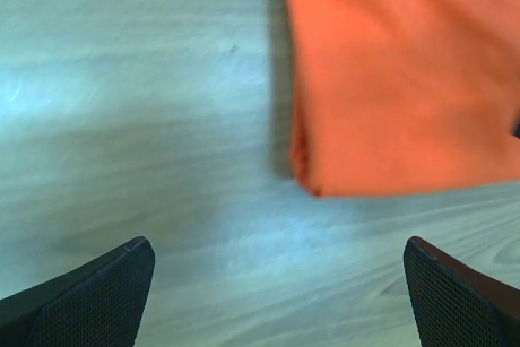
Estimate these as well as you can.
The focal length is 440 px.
Does the orange cloth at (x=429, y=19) lie on the left-hand or right-hand side of the gripper? Answer in a sentence.
Answer:
The answer is right.
0.07 metres forward along the gripper axis — would that still leave it short of the orange cloth?
Answer:
yes
